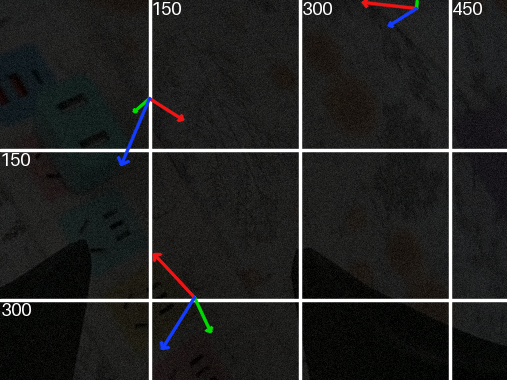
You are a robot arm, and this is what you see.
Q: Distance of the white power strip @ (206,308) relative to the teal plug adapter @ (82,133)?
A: Measured in 3D, the distance from the teal plug adapter @ (82,133) to the white power strip @ (206,308) is 4.3 inches.
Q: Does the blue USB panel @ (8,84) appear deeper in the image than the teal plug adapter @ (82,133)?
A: Yes.
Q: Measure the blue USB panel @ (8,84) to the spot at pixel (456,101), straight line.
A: From the blue USB panel @ (8,84) to the spot at pixel (456,101) it is 12.5 inches.
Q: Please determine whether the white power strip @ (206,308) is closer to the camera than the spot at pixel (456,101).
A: Yes.
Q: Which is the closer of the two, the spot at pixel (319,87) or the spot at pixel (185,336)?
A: Out of the spot at pixel (319,87) and the spot at pixel (185,336), closest to the camera is the spot at pixel (185,336).
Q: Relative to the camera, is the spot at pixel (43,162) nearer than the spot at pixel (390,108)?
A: Yes.
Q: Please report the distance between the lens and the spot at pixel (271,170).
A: The spot at pixel (271,170) appears at a camera distance of 12.4 inches.
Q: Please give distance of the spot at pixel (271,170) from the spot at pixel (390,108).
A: Taking depth into account, the spot at pixel (271,170) and the spot at pixel (390,108) are 4.3 inches apart.
